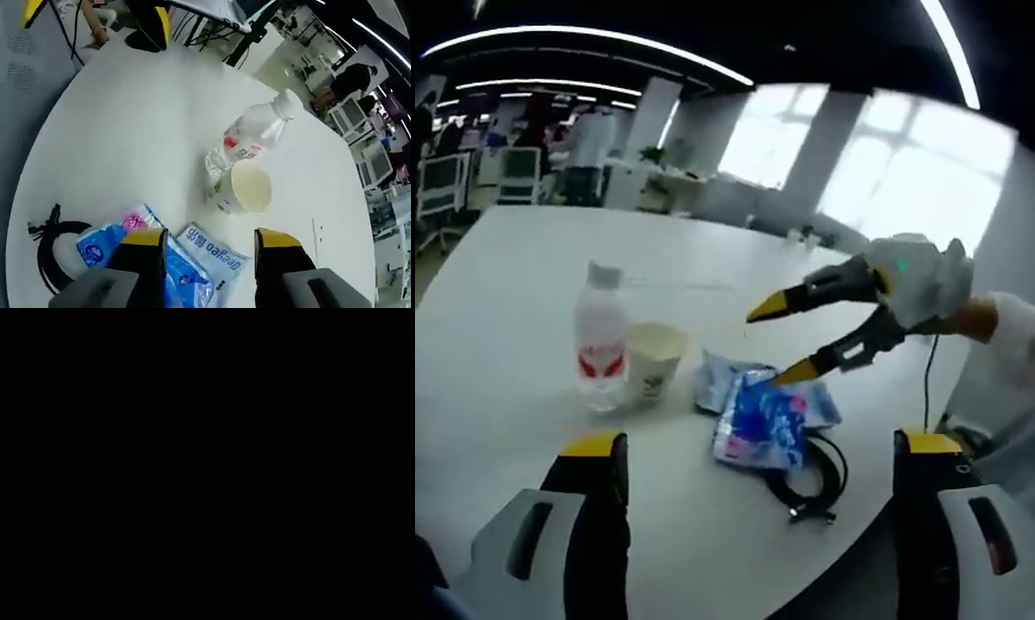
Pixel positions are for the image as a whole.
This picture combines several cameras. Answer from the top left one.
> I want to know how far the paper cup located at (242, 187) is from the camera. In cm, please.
21.4 centimetres
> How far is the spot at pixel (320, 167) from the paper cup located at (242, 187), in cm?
43.4 centimetres
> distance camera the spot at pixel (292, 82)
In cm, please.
316.3 centimetres
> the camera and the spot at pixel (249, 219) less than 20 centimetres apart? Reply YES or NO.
NO
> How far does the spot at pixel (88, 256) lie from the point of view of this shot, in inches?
5.5 inches
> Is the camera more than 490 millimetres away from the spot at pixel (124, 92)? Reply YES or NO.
NO
